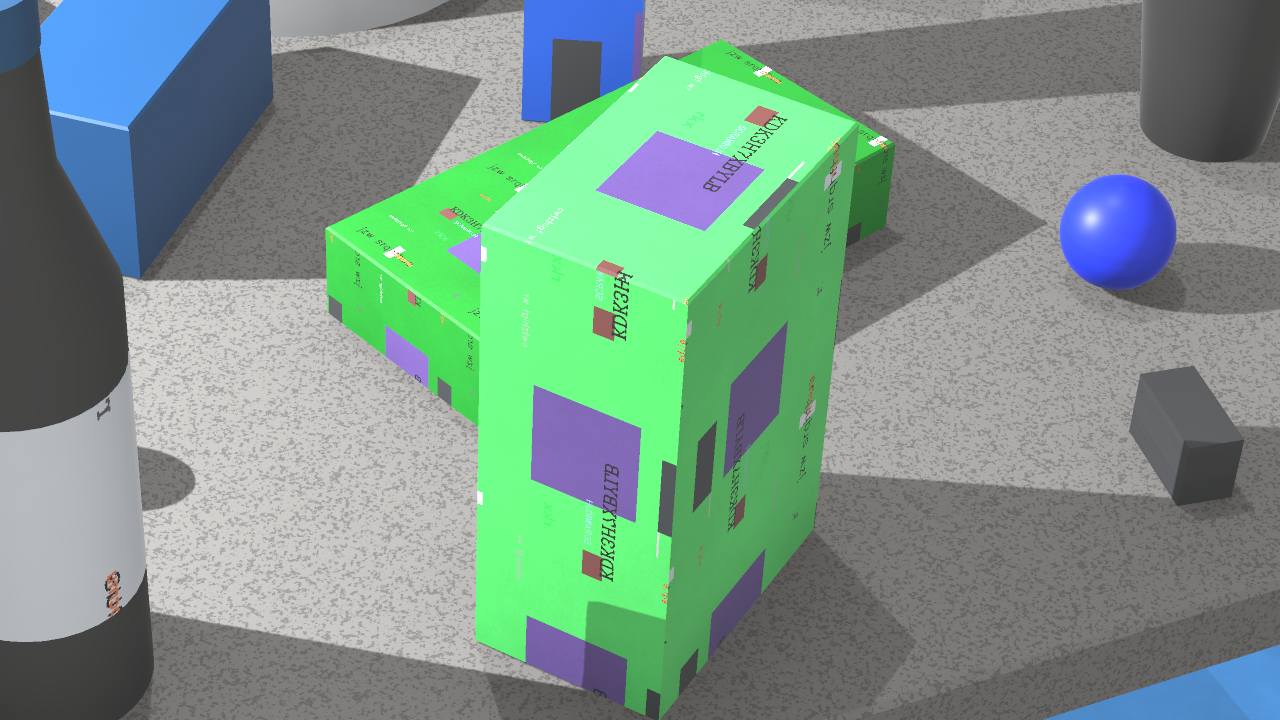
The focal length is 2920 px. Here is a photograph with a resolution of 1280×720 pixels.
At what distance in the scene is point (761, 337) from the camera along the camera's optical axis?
80.4 centimetres

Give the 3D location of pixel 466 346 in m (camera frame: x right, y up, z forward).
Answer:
(-0.055, 0.004, 0.924)

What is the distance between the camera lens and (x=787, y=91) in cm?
103.4

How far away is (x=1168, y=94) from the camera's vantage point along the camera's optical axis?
3.491ft

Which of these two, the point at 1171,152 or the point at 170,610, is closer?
the point at 170,610

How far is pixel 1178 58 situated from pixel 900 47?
122mm

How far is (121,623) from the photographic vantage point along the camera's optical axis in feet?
2.669

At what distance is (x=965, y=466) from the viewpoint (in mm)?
936

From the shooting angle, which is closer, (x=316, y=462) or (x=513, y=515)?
(x=513, y=515)

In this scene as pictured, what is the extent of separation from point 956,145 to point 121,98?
1.013 feet

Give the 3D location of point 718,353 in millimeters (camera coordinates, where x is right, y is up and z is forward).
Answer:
(21, 2, 778)

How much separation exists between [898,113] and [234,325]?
272 millimetres

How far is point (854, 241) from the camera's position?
3.365 ft

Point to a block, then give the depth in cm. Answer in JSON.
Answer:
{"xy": [1186, 435], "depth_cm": 91.5}

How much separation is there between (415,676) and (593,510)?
86 millimetres

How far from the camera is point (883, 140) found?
101.3 centimetres

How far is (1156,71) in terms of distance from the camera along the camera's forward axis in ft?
3.489

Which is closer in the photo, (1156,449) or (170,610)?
(170,610)
